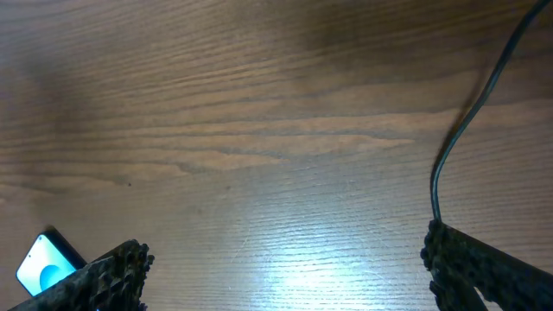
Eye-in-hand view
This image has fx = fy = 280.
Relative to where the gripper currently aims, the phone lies 24.2 centimetres to the left and 16.0 centimetres down.
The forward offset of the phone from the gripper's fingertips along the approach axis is 15.4 centimetres.
